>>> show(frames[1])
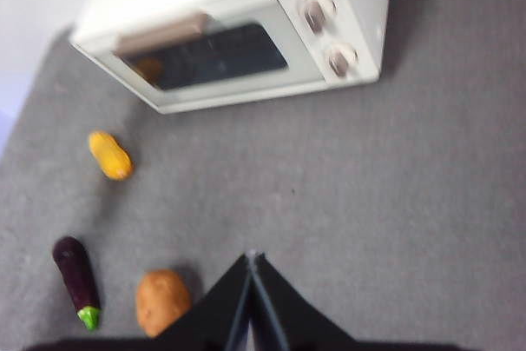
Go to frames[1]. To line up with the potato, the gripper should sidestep left.
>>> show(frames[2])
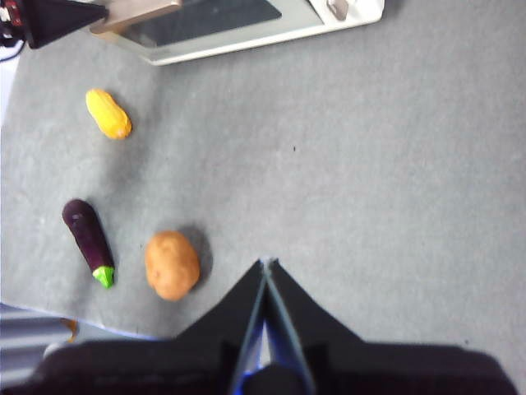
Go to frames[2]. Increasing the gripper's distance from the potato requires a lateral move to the right.
